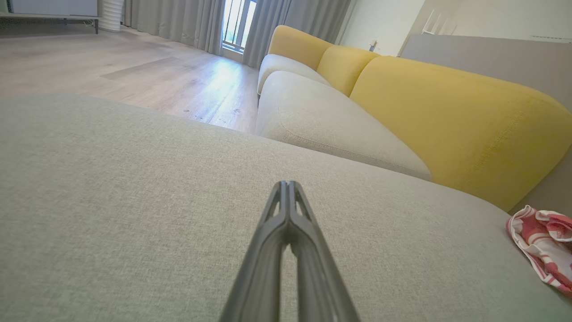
> how far is it pixel (332, 176) to the yellow backrest @ (447, 116)
approx. 702 mm
> Depth reading at the yellow backrest @ (447, 116)?
approx. 772 mm
> By how much does the camera's distance to pixel (294, 35) exceed its distance to pixel (377, 111)?
approx. 1240 mm
> Which of these two is further from the camera: pixel (244, 83), pixel (443, 281)?
pixel (244, 83)
